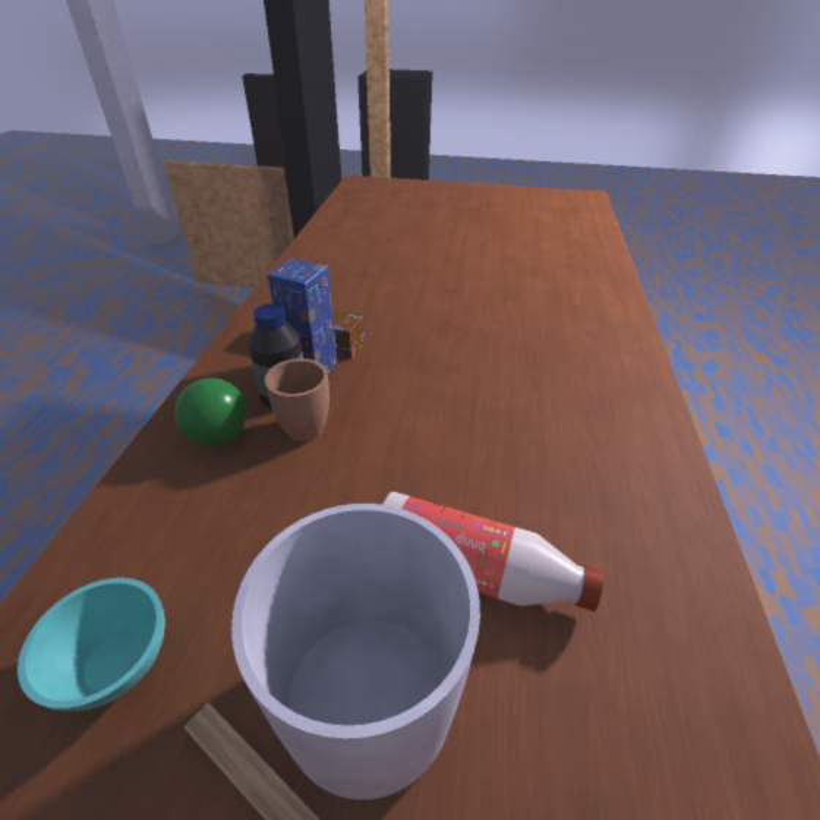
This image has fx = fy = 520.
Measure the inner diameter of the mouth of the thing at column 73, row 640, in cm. 8 cm
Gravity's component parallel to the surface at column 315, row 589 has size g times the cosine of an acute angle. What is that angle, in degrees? 3 deg
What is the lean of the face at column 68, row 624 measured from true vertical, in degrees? 23 deg
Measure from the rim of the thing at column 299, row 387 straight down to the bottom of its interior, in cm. 6 cm
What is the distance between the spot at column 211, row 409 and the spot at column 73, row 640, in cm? 21 cm
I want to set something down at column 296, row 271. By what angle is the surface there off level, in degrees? 0 deg
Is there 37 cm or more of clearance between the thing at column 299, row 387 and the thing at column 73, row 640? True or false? False
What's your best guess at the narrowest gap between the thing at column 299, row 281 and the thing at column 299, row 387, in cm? 5 cm
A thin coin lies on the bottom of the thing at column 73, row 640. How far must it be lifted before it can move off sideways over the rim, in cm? 4 cm
